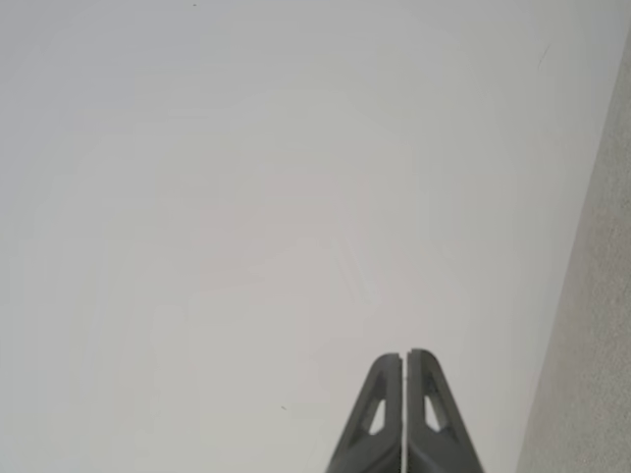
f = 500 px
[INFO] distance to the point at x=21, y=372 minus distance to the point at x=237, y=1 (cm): 16.7
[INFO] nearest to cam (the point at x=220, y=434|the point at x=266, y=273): point at x=266, y=273
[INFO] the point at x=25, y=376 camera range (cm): 66.2
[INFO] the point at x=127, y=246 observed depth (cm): 59.1
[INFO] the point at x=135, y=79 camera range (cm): 52.9
